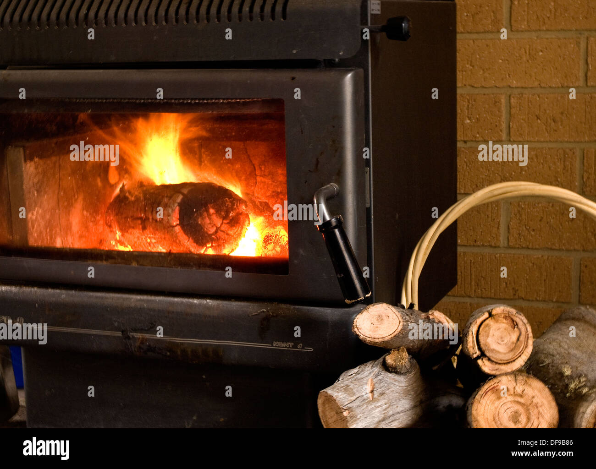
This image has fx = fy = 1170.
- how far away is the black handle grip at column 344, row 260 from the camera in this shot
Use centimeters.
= 147.9
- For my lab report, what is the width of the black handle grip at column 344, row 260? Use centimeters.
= 3.0
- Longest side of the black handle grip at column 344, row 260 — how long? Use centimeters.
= 11.0
